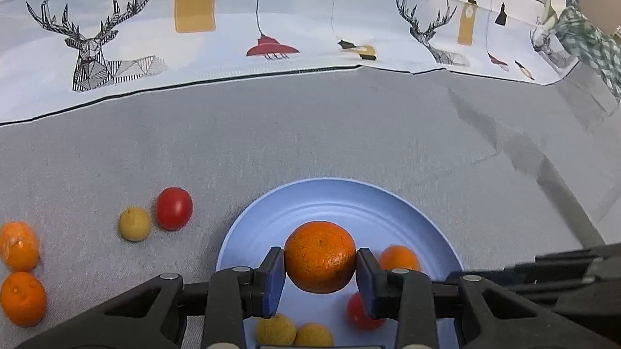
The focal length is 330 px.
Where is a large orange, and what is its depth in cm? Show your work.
Location: (320, 250)
Endpoints: (320, 221), (320, 293)
Apparent span = 293 - 221 = 72 px
True span ~ 3.3 cm
Distance = focal length * true span / apparent span = 330 * 3.3 / 72 = 15.1 cm
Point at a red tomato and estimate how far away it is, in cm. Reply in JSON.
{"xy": [174, 204], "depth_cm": 23.6}
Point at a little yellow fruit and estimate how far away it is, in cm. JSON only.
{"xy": [278, 330], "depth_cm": 19.1}
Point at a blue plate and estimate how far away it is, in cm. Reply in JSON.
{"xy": [379, 220], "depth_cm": 29.2}
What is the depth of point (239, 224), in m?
0.231
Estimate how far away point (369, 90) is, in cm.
44.3
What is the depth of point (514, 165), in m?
0.443
